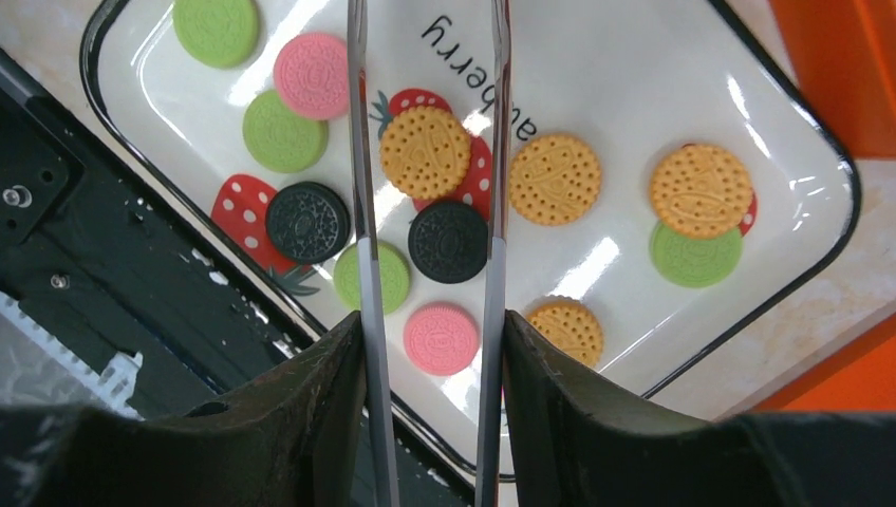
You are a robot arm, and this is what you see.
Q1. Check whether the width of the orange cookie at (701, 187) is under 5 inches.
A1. Yes.

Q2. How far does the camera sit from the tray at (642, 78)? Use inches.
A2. Close to 9.1 inches.

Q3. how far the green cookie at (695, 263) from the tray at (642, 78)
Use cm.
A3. They're about 10.1 centimeters apart.

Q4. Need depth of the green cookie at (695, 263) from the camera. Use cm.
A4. Maybe 24.3 centimeters.

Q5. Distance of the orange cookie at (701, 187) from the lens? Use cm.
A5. I'd say 22.6 centimeters.

